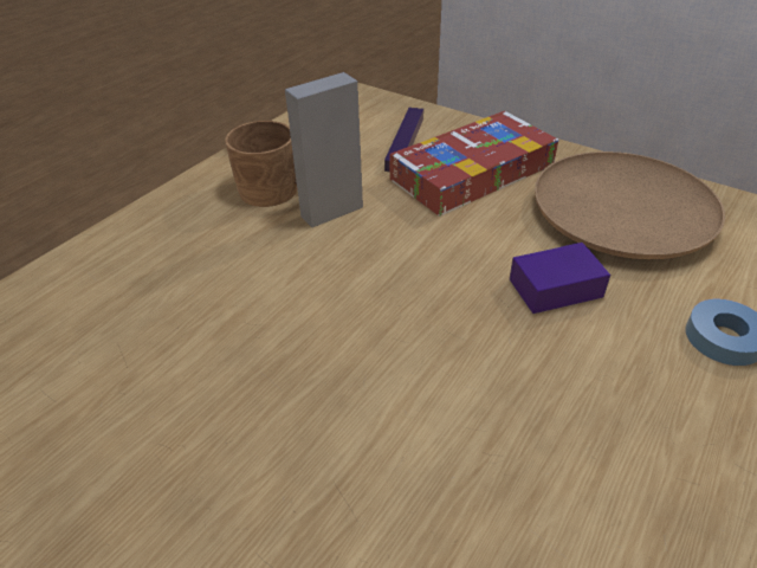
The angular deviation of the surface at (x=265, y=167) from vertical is 1 deg.
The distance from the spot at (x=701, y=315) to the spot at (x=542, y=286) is 155 mm.
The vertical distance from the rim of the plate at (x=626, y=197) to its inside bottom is 18 mm.
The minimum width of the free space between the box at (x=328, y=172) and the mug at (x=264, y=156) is 16 mm.
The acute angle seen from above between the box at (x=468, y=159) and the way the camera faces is 56 deg.
